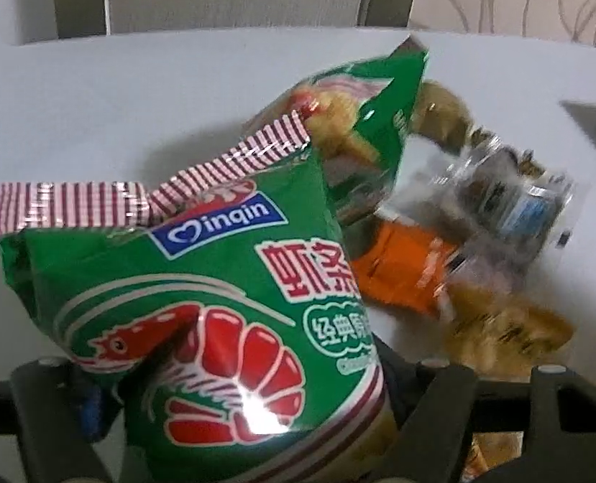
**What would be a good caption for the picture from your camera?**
Gripper with a shrimp snack bag

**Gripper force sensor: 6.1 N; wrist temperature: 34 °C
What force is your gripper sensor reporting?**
My gripper force sensor reads 6.1 N.

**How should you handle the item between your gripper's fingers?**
Hold it gently, since squeezing hard could burst it or crush what's inside.

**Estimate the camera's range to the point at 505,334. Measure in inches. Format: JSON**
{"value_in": 8.4}

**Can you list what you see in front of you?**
Green snack bags, small wrapped packets, white tabletop, black gripper fingers

